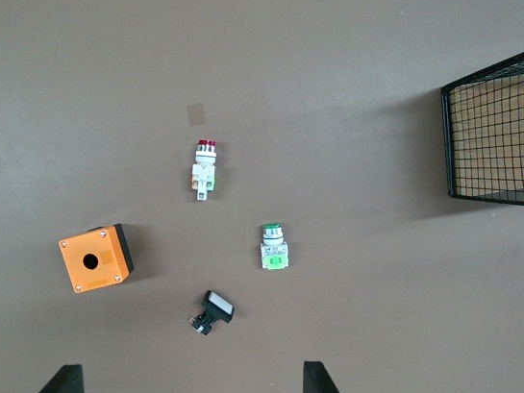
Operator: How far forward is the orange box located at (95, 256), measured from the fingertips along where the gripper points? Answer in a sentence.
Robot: Along where the gripper points, the separation between its tips and the orange box located at (95, 256) is 34.0 centimetres.
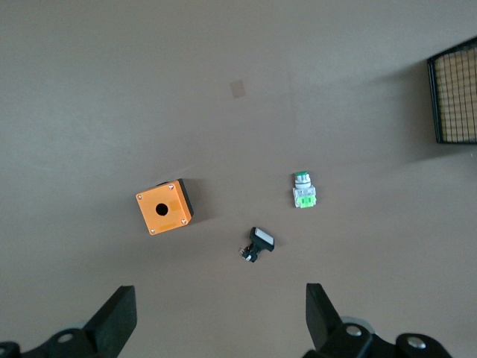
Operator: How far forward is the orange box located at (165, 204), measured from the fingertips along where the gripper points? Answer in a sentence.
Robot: Along where the gripper points, the separation between its tips and the orange box located at (165, 204) is 33.0 centimetres.
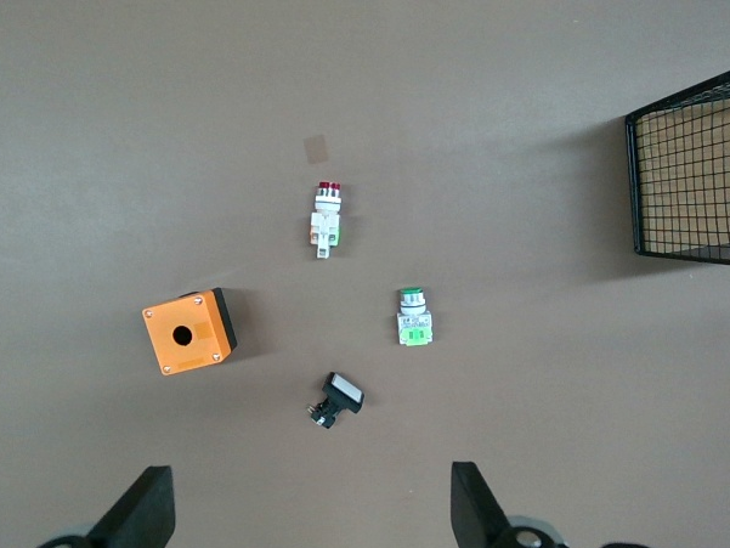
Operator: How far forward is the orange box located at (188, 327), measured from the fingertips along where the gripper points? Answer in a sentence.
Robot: Along where the gripper points, the separation between its tips and the orange box located at (188, 327) is 33.9 centimetres.
